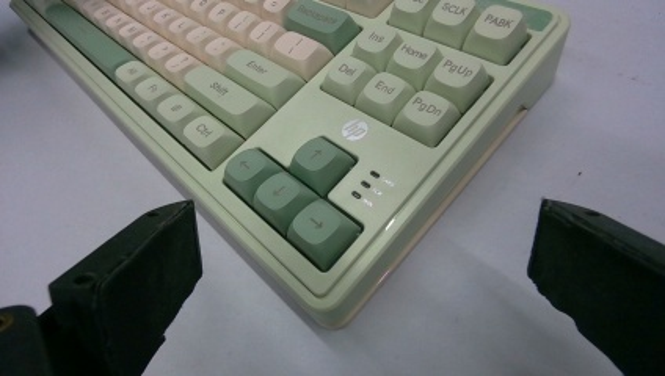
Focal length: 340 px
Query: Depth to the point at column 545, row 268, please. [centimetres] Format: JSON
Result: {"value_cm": 8.0}
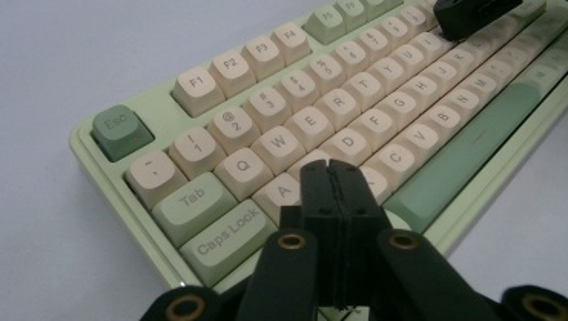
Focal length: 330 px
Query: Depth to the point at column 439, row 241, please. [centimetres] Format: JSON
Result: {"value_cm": 12.7}
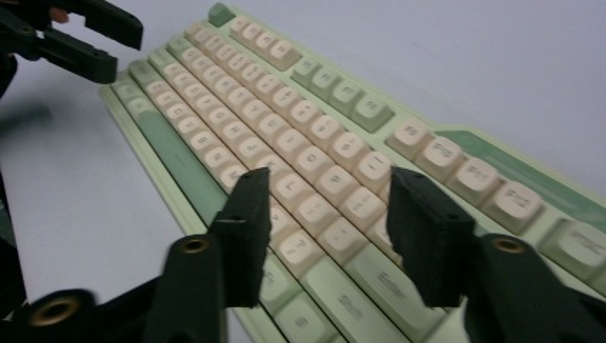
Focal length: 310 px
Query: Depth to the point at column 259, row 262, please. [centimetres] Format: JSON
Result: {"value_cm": 7.7}
